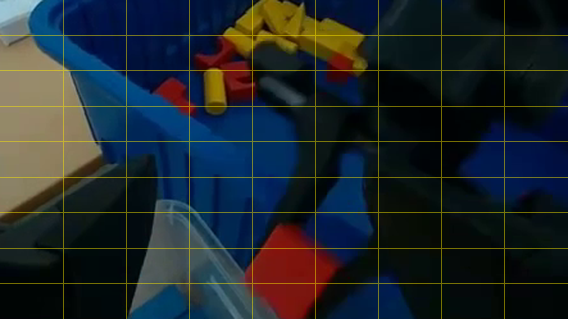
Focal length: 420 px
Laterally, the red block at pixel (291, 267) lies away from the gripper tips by 1.9 centimetres right.
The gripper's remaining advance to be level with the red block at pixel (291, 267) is 5.6 centimetres.
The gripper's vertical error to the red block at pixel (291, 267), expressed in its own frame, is 8.1 centimetres down.
